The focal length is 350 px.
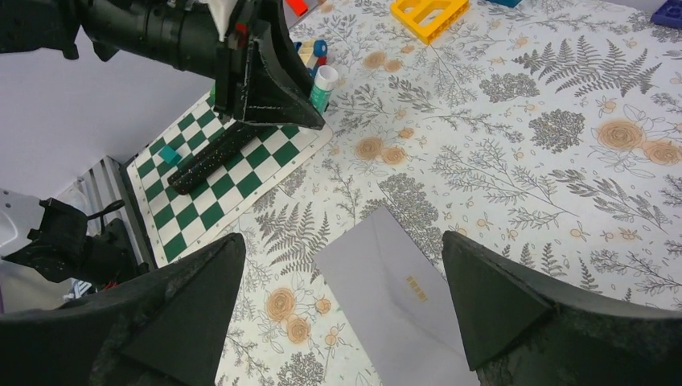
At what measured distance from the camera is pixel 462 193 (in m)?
0.405

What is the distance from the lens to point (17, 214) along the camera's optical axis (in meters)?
0.405

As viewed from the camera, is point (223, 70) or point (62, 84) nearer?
point (223, 70)

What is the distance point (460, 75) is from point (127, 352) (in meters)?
0.516

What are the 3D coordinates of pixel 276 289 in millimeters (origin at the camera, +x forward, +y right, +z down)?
(432, -85, 115)

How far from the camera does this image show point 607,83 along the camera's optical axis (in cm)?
40.7

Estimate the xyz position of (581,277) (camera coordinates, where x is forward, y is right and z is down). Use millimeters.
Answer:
(322, 221, 75)

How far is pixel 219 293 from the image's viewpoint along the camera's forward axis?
12.1 centimetres

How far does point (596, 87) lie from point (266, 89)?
38.4 centimetres

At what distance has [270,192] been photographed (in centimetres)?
51.5

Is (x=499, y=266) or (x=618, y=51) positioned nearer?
(x=499, y=266)

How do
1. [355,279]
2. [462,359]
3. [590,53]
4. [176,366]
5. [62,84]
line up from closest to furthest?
1. [176,366]
2. [462,359]
3. [355,279]
4. [590,53]
5. [62,84]

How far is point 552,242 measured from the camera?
345 mm

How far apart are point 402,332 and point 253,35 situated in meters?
0.303

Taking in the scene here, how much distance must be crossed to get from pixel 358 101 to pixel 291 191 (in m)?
0.176

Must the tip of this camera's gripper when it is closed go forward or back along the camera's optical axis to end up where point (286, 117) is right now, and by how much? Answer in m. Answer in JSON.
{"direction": "forward", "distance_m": 0.187}

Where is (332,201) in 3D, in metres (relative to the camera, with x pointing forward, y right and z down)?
(0.467, -0.016, 0.006)

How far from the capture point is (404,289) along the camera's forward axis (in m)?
0.374

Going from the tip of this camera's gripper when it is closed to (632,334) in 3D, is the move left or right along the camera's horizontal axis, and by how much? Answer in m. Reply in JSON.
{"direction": "right", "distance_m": 0.043}

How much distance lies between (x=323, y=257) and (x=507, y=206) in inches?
8.66

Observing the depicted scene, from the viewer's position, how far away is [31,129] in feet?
2.091

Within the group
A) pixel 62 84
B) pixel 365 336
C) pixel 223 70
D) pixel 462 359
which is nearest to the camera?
pixel 223 70

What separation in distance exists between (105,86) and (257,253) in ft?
1.614

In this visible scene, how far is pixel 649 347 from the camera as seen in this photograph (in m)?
0.048

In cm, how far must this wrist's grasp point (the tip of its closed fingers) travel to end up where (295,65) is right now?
22.3

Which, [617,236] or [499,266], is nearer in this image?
[499,266]

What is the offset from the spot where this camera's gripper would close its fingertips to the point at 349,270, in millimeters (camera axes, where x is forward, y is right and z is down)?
(258, 7, 68)
